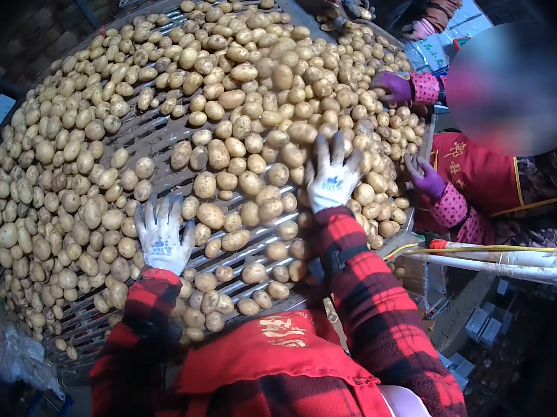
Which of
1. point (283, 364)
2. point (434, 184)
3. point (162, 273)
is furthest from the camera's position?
point (434, 184)

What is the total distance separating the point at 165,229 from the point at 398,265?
0.811 m

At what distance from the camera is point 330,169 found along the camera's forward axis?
416 millimetres

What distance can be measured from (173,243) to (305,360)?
1.013 ft

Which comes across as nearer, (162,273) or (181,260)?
(162,273)

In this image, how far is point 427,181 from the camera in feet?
1.484

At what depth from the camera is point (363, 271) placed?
320 millimetres

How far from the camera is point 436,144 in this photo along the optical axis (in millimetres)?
569

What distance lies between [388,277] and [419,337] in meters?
0.123

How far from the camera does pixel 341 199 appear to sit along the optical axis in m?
0.428

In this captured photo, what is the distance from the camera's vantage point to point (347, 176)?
422 mm

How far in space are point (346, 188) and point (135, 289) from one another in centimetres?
46.0

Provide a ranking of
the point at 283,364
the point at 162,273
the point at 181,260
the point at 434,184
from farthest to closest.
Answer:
the point at 434,184, the point at 181,260, the point at 162,273, the point at 283,364

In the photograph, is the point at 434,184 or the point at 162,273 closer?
the point at 162,273

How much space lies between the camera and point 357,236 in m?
0.371

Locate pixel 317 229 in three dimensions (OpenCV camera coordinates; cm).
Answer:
(7.6, 4.1, 41.5)

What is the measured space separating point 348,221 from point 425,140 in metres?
0.517

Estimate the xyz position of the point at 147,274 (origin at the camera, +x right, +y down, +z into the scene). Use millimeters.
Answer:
(-239, 118, 324)

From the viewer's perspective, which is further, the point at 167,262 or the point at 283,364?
the point at 167,262

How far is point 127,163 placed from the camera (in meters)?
0.403

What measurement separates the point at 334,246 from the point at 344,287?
0.077m

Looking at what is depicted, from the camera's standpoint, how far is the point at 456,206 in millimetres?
403

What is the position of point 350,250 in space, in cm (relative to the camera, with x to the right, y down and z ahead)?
(12.9, 7.4, 36.4)
